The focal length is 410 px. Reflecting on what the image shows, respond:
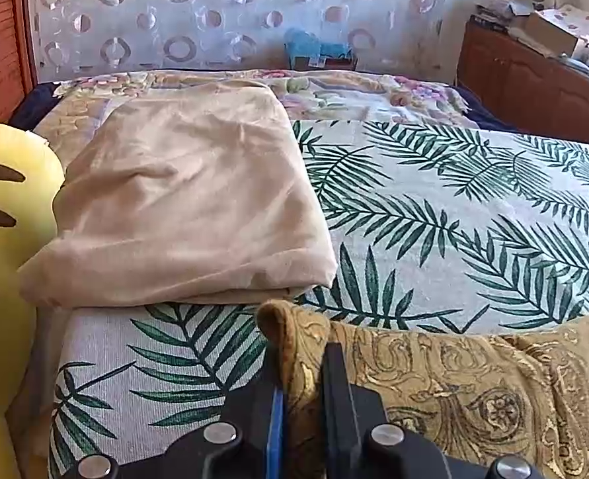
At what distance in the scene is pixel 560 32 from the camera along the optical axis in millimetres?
1391

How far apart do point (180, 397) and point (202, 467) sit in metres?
0.114

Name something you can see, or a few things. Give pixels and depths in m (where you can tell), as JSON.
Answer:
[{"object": "cluttered wooden cabinet", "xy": [580, 110], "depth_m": 1.321}, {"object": "mustard-gold garment", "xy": [547, 408]}, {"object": "folded beige cloth", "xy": [196, 196], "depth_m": 0.250}]

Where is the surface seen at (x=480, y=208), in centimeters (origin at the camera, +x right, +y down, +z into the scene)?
(14.9, -2.6, 30.5)

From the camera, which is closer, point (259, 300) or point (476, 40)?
point (259, 300)

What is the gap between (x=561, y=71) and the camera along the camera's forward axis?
138.0 cm

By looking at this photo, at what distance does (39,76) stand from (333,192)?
2.083m

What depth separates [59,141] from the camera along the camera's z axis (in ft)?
2.492

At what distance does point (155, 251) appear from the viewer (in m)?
0.214

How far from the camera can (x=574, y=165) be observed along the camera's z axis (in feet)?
1.333

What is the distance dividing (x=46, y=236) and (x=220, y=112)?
10.92 inches

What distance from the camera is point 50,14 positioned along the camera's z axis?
1505mm

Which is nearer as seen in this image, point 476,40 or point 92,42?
point 92,42

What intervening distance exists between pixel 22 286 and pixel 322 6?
78.19 inches

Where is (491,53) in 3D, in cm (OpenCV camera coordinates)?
(102.4, -98.8, 181.0)

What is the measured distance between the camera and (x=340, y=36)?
1.889 m

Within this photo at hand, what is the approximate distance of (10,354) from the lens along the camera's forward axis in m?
0.325

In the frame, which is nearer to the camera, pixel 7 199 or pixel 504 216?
pixel 504 216
